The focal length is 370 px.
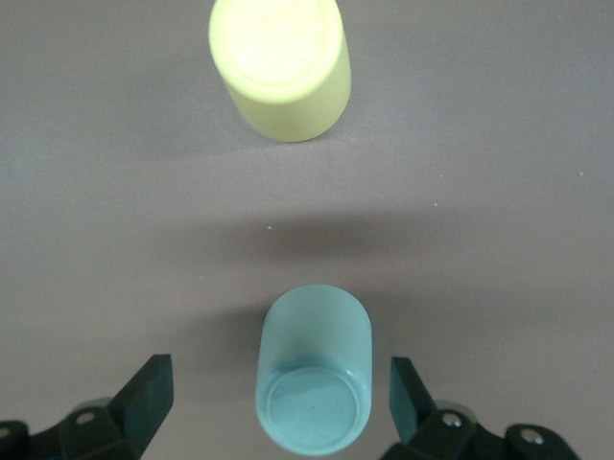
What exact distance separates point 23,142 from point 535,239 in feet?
1.134

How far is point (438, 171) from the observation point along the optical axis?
23.9 cm

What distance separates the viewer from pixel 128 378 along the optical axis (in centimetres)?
26.6

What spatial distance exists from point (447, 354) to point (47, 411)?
29.3 cm

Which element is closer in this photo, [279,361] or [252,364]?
[279,361]

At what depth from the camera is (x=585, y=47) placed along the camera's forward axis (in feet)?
0.741

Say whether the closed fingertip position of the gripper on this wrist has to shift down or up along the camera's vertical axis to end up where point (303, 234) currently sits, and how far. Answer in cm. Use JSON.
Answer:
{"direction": "up", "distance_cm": 5.8}

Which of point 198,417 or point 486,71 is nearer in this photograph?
point 486,71

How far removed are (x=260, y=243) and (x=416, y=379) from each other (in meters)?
0.146

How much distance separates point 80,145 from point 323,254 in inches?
6.98

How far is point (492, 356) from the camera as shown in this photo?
10.02 inches

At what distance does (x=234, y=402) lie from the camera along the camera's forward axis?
0.872 feet

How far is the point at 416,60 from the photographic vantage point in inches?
9.06

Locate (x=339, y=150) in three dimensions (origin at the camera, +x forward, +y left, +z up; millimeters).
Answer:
(239, -19, 52)

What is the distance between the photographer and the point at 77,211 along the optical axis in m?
0.250

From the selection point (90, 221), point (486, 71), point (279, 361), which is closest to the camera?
point (279, 361)

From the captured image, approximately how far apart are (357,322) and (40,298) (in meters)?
0.222

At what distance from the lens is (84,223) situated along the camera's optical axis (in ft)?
0.824

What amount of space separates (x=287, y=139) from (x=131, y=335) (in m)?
0.175

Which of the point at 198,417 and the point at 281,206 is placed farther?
the point at 198,417

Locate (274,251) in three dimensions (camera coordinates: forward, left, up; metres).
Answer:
(0.250, 0.023, -0.013)

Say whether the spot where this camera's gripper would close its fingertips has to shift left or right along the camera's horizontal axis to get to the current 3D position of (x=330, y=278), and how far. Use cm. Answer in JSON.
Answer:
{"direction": "right", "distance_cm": 2.5}

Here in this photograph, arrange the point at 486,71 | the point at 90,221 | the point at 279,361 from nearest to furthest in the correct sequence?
the point at 279,361
the point at 486,71
the point at 90,221

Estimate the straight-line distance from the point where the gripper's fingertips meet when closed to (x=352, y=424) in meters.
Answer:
0.043

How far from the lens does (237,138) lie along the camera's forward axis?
241 mm

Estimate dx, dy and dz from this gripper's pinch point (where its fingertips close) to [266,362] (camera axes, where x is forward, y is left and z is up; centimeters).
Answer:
(2.1, 1.1, -0.6)

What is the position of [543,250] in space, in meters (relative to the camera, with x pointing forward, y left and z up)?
(0.244, -0.155, -0.013)
